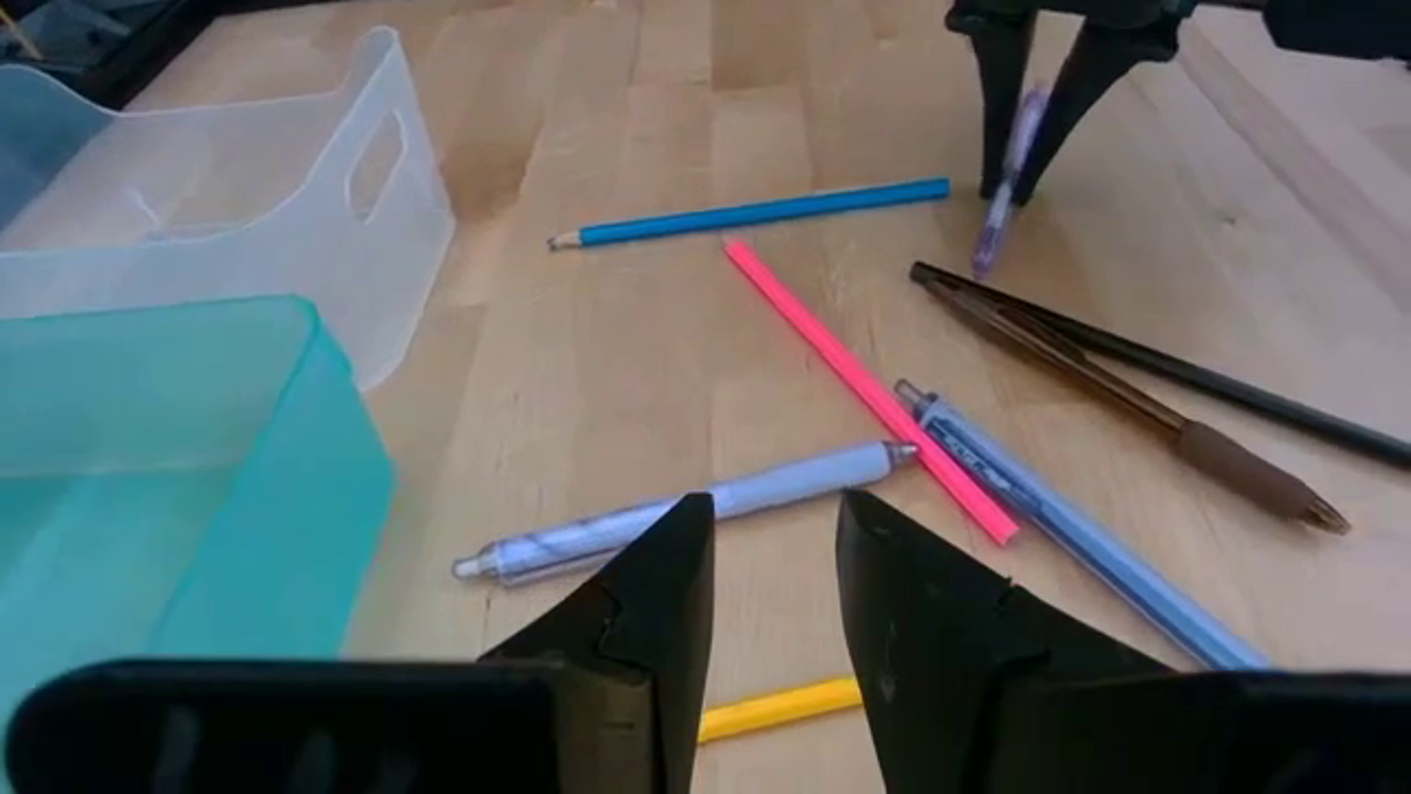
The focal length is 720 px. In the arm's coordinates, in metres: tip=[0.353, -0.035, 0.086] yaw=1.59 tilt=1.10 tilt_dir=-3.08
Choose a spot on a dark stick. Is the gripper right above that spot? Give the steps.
Dark stick: pixel (1326, 426)
Going straight down, the gripper lands at: (791, 723)
Gap right in the picture ≈ 0.164 m
Gap up in the picture ≈ 0.076 m
Picture right, in the arm's axes = (cos(yaw), sin(yaw)) = (cos(1.59), sin(1.59)) = (-0.019, 1.000)
Picture up, in the arm's axes = (-sin(yaw), cos(yaw)) = (-1.000, -0.019)
Move = gap right × picture right + gap up × picture up = 0.164 × (-0.019, 1.000) + 0.076 × (-1.000, -0.019) = (-0.079, 0.163) m
Goal = tip + move = (0.353, -0.035) + (-0.079, 0.163) = (0.274, 0.128) m
Distance to move = √((-0.079)² + 0.163²) = 0.181 m
Lined up (within 0.02 m)? 0.181 ≥ 0.02, so no
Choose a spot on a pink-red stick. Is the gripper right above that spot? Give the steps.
Pink-red stick: pixel (993, 519)
Going straight down, the gripper lands at: (791, 723)
Gap right in the picture ≈ 0.061 m
Gap up in the picture ≈ 0.052 m
Picture right, in the arm's axes = (cos(yaw), sin(yaw)) = (cos(1.59), sin(1.59)) = (-0.019, 1.000)
Picture up, in the arm's axes = (-sin(yaw), cos(yaw)) = (-1.000, -0.019)
Move = gap right × picture right + gap up × picture up = 0.061 × (-0.019, 1.000) + 0.052 × (-1.000, -0.019) = (-0.053, 0.060) m
Goal = tip + move = (0.353, -0.035) + (-0.053, 0.060) = (0.300, 0.025) m
Distance to move = √((-0.053)² + 0.060²) = 0.080 m
Lined up (within 0.02 m)? 0.080 ≥ 0.02, so no
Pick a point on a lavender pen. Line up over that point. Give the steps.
Lavender pen: pixel (1030, 109)
Going straight down, the gripper lands at: (791, 723)
Gap right in the picture ≈ 0.109 m
Gap up in the picture ≈ 0.206 m
Picture right, in the arm's axes = (cos(yaw), sin(yaw)) = (cos(1.59), sin(1.59)) = (-0.019, 1.000)
Picture up, in the arm's axes = (-sin(yaw), cos(yaw)) = (-1.000, -0.019)
Move = gap right × picture right + gap up × picture up = 0.109 × (-0.019, 1.000) + 0.206 × (-1.000, -0.019) = (-0.208, 0.105) m
Goal = tip + move = (0.353, -0.035) + (-0.208, 0.105) = (0.145, 0.070) m
Distance to move = √((-0.208)² + 0.105²) = 0.233 m
Lined up to begin with (within 0.02 m)? 0.233 ≥ 0.02, so no
